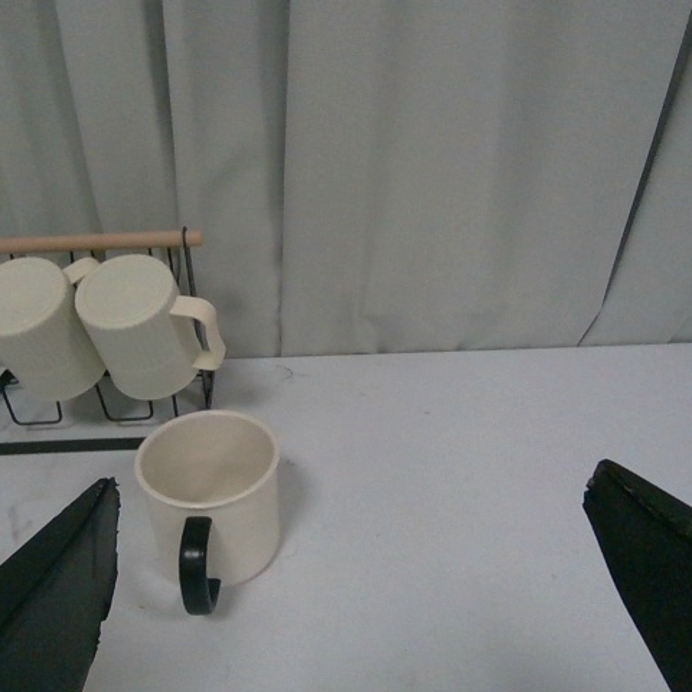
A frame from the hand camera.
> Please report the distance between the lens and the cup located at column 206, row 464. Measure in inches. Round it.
Roughly 17in
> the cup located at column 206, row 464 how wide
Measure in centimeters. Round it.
Roughly 8cm
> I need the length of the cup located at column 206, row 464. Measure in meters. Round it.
Roughly 0.12m
